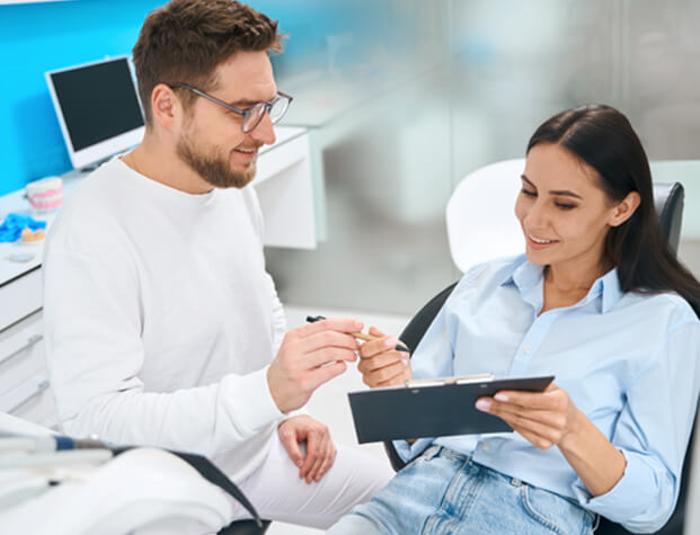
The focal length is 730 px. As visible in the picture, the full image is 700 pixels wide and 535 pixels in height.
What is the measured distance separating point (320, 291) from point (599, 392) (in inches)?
93.1

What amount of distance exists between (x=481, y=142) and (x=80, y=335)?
2150 mm

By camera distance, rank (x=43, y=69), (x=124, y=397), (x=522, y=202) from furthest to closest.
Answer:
(x=43, y=69), (x=522, y=202), (x=124, y=397)

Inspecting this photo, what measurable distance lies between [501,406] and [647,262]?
1.58ft

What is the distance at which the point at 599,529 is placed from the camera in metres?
1.30

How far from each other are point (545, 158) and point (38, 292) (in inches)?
54.3

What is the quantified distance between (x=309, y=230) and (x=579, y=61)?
138 centimetres

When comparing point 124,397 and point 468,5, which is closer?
point 124,397

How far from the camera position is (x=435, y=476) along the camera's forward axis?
132 centimetres

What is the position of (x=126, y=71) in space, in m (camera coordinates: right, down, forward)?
(-0.88, -0.77, 2.88)

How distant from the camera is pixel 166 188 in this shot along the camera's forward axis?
4.62ft

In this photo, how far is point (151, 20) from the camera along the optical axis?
1.39 metres

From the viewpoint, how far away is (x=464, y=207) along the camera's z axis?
2412 mm

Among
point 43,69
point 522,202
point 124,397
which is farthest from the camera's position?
point 43,69

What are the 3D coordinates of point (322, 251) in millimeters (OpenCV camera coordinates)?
(-129, -75, 3496)

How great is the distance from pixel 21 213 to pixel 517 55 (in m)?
1.90

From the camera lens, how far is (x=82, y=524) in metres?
0.40

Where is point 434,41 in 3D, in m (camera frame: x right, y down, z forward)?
(0.34, -0.92, 2.95)

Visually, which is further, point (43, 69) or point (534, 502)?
point (43, 69)

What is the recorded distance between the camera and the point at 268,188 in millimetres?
3434

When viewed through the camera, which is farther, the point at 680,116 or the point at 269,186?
the point at 269,186

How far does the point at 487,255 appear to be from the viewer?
2355 mm

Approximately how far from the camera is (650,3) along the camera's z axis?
2633mm
